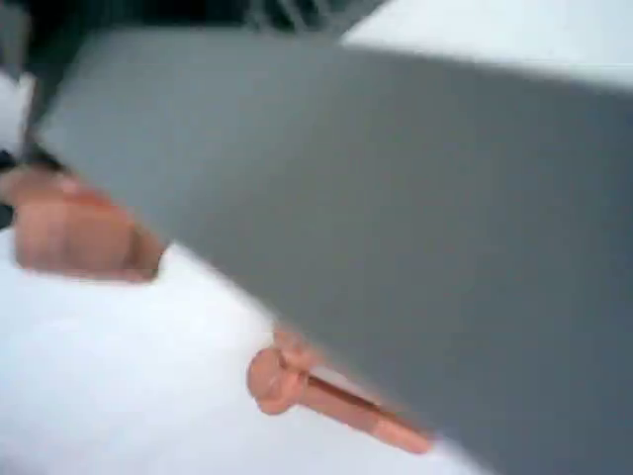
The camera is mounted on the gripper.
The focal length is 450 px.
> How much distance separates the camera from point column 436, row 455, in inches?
Point column 436, row 455 sits about 7.3 inches away.
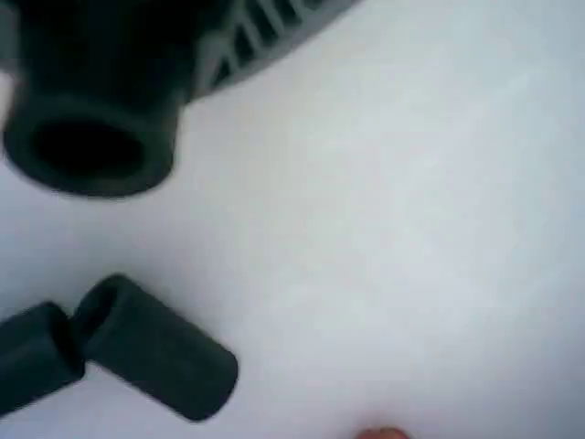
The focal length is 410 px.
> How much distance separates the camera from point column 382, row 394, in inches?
Point column 382, row 394 sits about 6.2 inches away.
